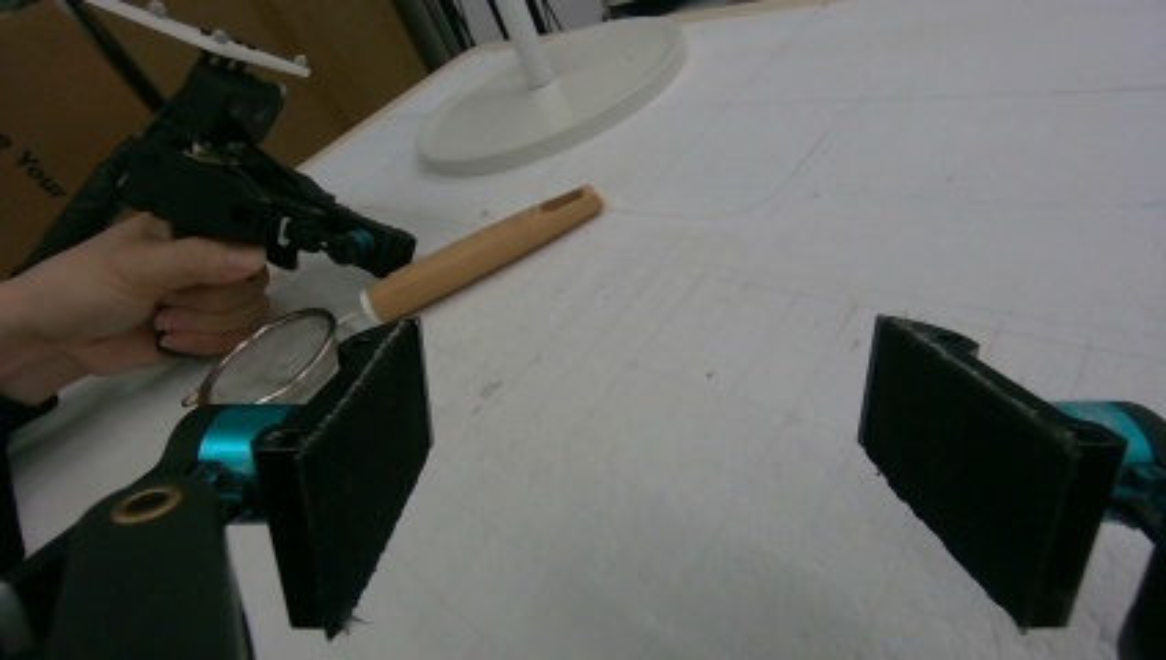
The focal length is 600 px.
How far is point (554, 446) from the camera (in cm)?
19.2
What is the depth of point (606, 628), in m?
0.143
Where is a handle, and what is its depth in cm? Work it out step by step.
Location: (479, 254)
Endpoints: (367, 310), (596, 195)
Apparent size = √((596 − 367)² + (310 − 195)²) = 256 px
Real size ≈ 11.9 cm
Distance from the camera = focal length × real size ÷ apparent size = 600 × 11.9 ÷ 256 = 27.9 cm
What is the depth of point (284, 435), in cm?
6.9
